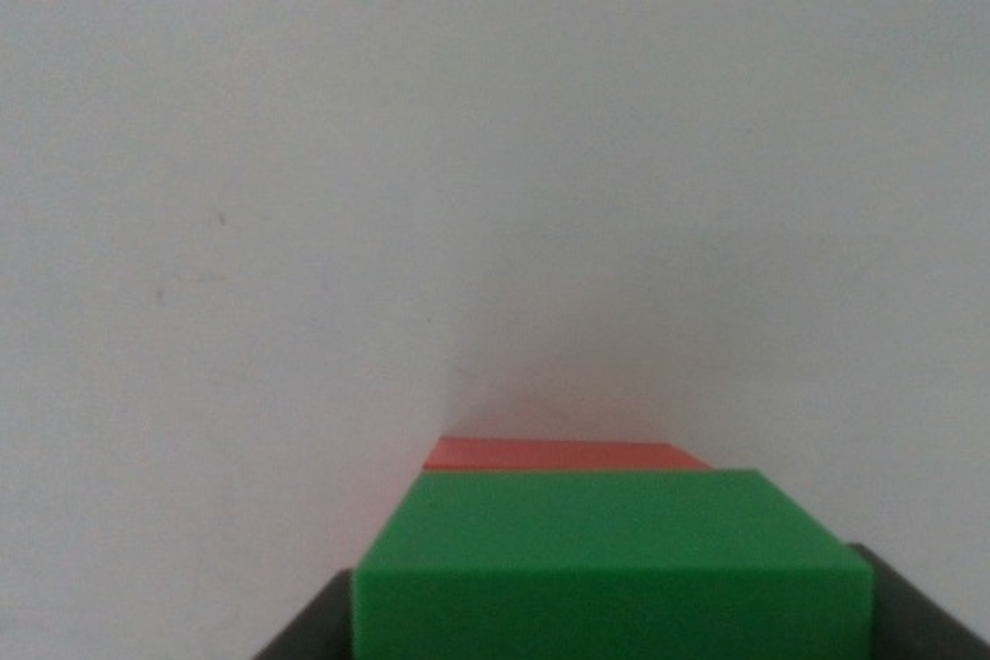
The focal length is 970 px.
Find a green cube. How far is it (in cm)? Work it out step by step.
Location: (613, 615)
Edge pixels: (355, 622), (868, 622)
Size in pixels = 868 - 355 = 513 px
Physical size ~ 5.2 cm
Distance = focal length * physical size / size in pixels = 970 * 5.2 / 513 = 9.8 cm
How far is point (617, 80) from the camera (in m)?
0.20
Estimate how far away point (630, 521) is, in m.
0.13
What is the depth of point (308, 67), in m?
0.20
